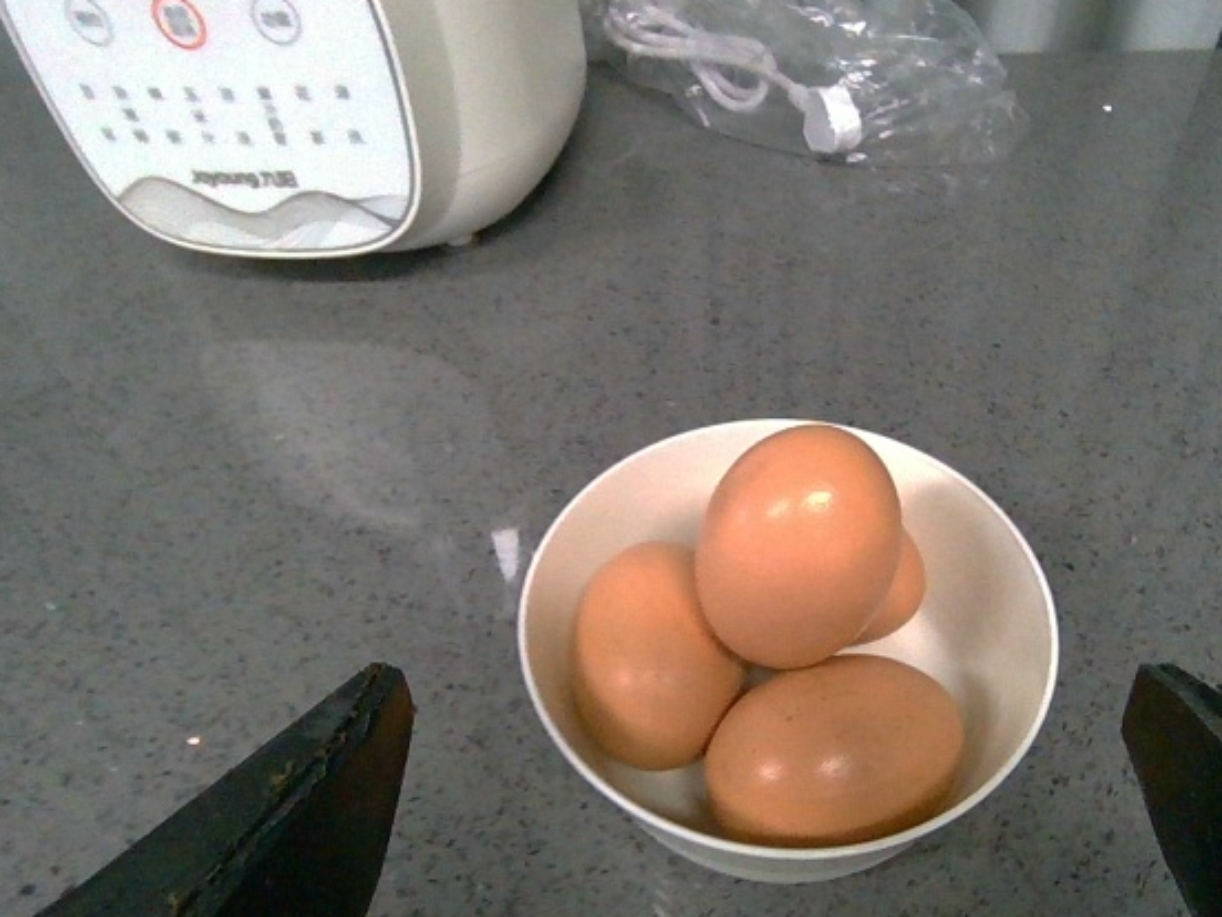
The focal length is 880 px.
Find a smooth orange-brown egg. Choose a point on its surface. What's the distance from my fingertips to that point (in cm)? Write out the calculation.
Where the fingertips would meet: pixel (746, 689), depth ~ 10.0 cm
Smooth orange-brown egg: pixel (800, 530), depth ~ 16.8 cm
Ahead = object depth - fingertip depth = 16.8 - 10.0 = 6.8 cm
Right of the fingertips ~ 1.5 cm
Down from the fingertips ~ -1.5 cm
Distance = sqrt(ahead**2 + right**2 + down**2) = sqrt(6.8**2 + 1.5**2 + (-1.5)**2) = 7.1 cm
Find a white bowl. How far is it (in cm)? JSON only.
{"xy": [981, 634], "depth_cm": 21.3}
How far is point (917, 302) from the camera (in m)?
0.359
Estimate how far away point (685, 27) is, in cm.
50.8
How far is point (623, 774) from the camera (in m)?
0.200
